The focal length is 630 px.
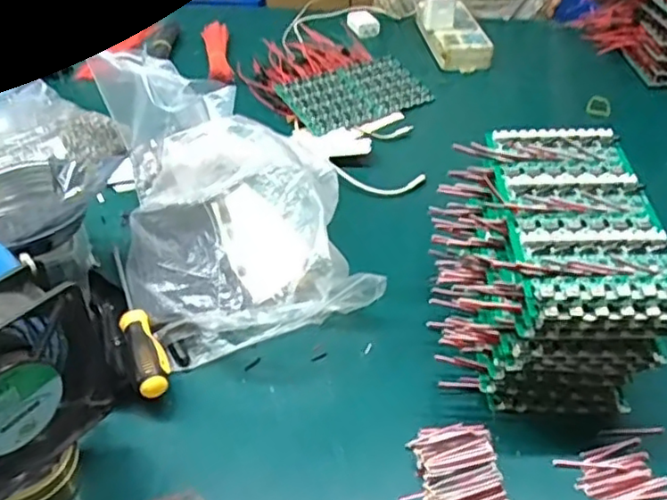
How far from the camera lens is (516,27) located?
41.34 inches

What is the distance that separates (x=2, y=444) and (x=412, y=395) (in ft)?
0.928

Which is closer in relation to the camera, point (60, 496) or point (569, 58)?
point (60, 496)

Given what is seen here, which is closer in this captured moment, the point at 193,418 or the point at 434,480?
the point at 434,480

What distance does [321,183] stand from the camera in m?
0.590

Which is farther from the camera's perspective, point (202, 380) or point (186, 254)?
point (186, 254)

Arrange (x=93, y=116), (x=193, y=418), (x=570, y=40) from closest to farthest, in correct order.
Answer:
(x=193, y=418)
(x=93, y=116)
(x=570, y=40)

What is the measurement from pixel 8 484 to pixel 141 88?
1.352 feet

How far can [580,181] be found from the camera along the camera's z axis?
0.471 metres

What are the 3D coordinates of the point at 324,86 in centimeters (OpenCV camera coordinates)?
(-1.2, -21.3, 81.4)

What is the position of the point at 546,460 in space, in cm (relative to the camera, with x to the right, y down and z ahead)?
(15.0, 14.9, 44.3)

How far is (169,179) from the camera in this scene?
0.638 meters

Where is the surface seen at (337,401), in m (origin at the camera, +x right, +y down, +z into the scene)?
(0.003, 0.117, 0.487)

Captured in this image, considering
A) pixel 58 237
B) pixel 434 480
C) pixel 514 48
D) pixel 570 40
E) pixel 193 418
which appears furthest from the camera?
pixel 570 40

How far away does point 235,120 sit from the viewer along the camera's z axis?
603mm

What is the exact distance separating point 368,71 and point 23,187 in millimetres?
471

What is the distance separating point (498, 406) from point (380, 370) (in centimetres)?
9.6

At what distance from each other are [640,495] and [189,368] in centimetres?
34.0

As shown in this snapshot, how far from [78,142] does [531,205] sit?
0.501 meters

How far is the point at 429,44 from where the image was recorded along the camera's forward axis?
3.121 ft

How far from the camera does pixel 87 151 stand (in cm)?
70.2

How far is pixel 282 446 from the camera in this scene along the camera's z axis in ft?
1.488

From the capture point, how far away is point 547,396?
1.556 ft
